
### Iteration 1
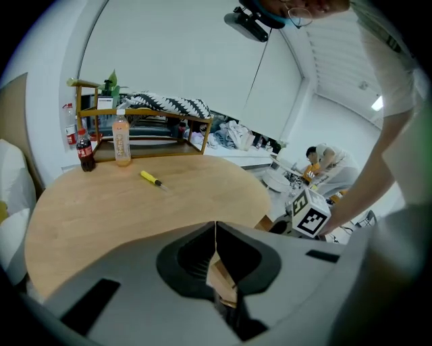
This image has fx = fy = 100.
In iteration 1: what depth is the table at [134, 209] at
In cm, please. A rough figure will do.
23 cm
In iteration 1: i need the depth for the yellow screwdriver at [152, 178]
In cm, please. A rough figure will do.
33 cm

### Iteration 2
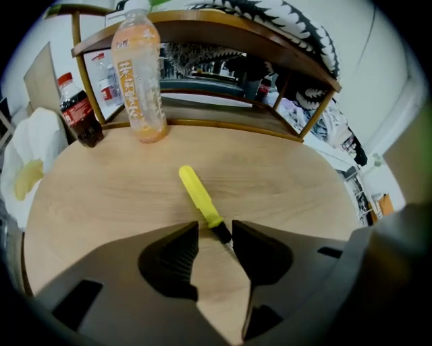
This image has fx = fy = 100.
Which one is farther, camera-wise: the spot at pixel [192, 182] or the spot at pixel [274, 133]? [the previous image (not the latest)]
the spot at pixel [274, 133]
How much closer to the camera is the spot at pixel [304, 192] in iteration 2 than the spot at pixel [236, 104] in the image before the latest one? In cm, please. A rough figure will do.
96 cm

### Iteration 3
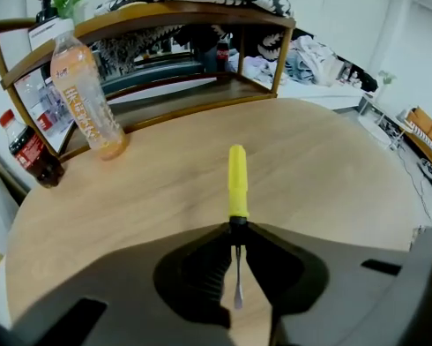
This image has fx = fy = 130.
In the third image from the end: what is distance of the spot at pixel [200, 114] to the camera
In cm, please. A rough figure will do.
48 cm
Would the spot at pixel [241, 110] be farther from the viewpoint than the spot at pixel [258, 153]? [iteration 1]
nope
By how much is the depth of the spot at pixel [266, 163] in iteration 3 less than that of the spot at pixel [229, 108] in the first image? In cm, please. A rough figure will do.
91 cm
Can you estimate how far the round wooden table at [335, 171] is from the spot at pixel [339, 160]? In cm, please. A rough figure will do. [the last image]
4 cm
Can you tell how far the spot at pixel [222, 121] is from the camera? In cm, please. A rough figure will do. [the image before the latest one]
24 cm
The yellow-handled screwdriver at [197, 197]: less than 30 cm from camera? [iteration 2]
yep
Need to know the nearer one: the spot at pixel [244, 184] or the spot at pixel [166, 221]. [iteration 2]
the spot at pixel [166, 221]
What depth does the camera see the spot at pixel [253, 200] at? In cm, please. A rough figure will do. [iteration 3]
17 cm
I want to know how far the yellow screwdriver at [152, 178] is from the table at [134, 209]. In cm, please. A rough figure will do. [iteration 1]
13 cm
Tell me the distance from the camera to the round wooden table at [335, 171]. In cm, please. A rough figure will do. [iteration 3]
18 cm
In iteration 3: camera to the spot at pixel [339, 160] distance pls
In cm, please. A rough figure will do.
20 cm
